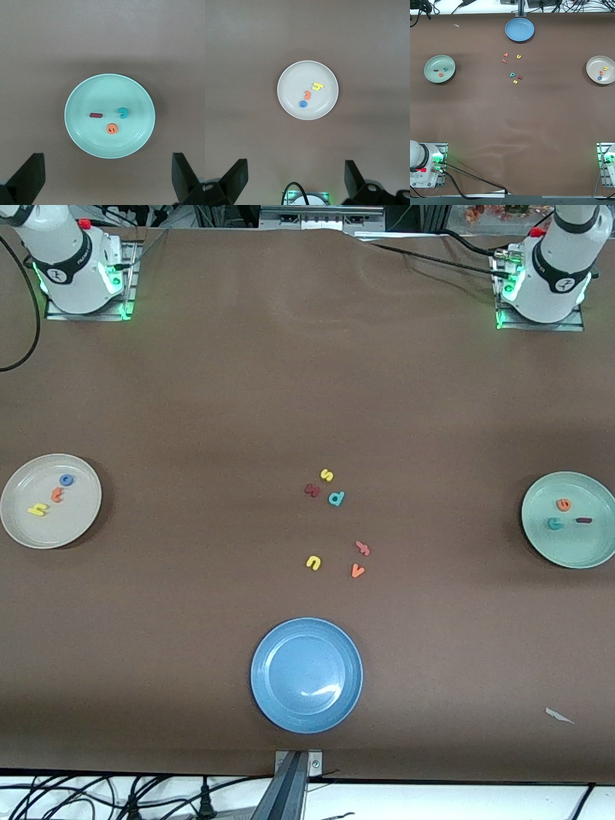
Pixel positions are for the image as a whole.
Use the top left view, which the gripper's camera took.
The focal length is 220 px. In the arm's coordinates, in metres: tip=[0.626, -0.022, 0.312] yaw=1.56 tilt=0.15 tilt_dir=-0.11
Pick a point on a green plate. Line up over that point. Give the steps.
Green plate: pixel (110, 90)
Spot straight below the gripper: (119, 70)
Gap right in the picture ≈ -0.023 m
Gap up in the picture ≈ -0.043 m
Picture right, in the arm's axes = (cos(yaw), sin(yaw)) = (cos(1.56), sin(1.56)) = (0.011, 1.000)
Picture up, in the arm's axes = (-sin(yaw), cos(yaw)) = (-1.000, 0.011)
Move = gap right * picture right + gap up * picture up = -0.023 * (0.011, 1.000) + (-0.043) * (-1.000, 0.011) = (0.043, -0.023) m
New position = tip + move = (0.626, -0.022) + (0.043, -0.023) = (0.669, -0.045) m
Length of the move = sqrt(0.043^2 + (-0.023)^2) = 0.049 m
Lined up already (within 0.02 m)? 0.049 >= 0.02, so no
